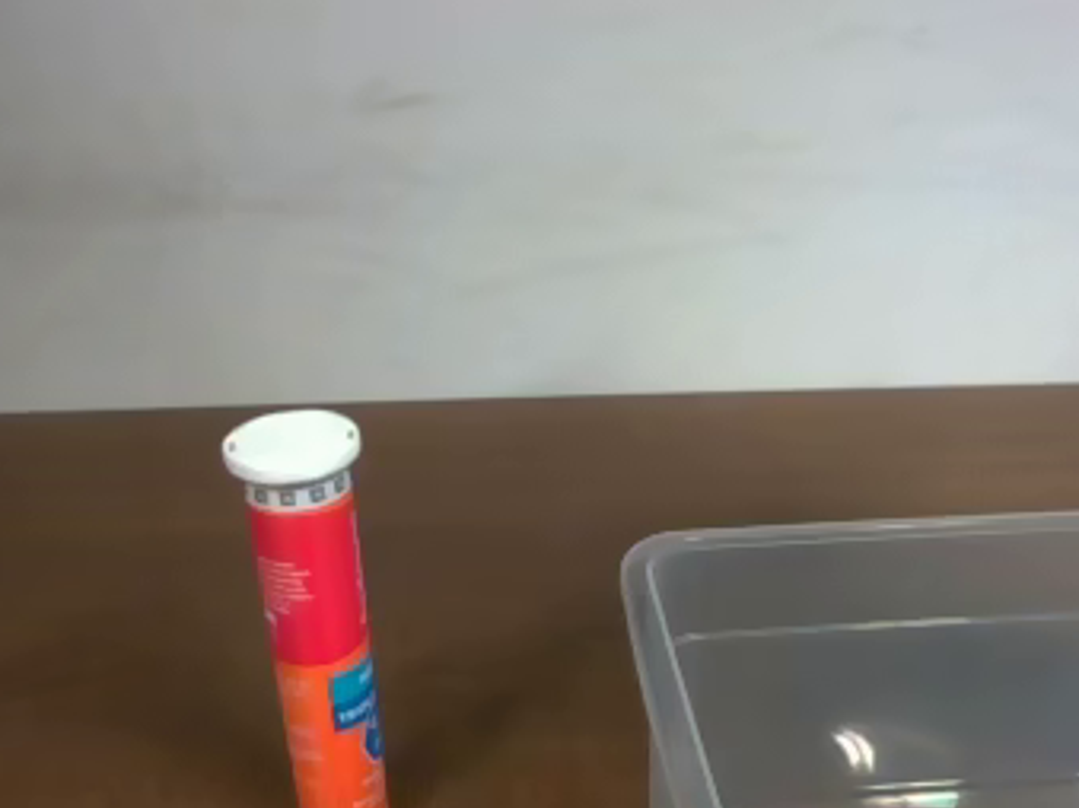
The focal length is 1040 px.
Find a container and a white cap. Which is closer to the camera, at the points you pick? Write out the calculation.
Container: pixel (953, 688), depth ≈ 32.4 cm
White cap: pixel (288, 450), depth ≈ 26.3 cm
Depths: 26.3 < 32.4
Answer: white cap
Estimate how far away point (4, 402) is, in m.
0.619
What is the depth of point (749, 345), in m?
0.630
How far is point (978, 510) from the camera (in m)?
0.513
